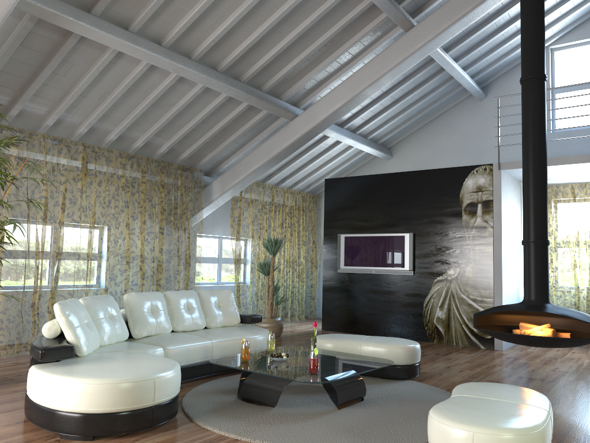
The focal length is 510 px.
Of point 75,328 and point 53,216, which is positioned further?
point 53,216

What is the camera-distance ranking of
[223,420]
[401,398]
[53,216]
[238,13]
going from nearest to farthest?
[223,420]
[401,398]
[238,13]
[53,216]

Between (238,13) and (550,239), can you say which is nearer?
(238,13)

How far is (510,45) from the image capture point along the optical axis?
27.0ft

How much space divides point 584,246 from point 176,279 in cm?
999

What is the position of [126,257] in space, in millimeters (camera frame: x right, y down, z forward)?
(-4942, 1056, 14983)

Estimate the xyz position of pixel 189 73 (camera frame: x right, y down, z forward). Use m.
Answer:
(-1.19, -1.67, 5.79)

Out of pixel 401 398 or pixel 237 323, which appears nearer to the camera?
pixel 401 398

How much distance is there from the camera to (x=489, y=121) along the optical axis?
9.01 meters

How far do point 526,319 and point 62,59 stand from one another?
18.2 ft

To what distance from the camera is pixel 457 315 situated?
7390 millimetres

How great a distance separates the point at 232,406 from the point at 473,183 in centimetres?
508

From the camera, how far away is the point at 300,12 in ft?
19.3

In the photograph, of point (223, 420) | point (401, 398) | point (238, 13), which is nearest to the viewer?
point (223, 420)

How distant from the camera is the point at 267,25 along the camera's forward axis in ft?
19.1

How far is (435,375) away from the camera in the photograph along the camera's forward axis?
207 inches

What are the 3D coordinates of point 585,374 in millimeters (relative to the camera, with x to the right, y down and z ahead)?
(3150, 1652, 5538)

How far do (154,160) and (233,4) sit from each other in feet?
23.7

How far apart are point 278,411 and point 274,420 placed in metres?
0.23

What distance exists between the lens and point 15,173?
10464mm

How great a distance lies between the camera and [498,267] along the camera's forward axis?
7.11 metres

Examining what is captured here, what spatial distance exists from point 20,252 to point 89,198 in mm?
1826

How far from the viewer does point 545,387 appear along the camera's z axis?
4.83 m
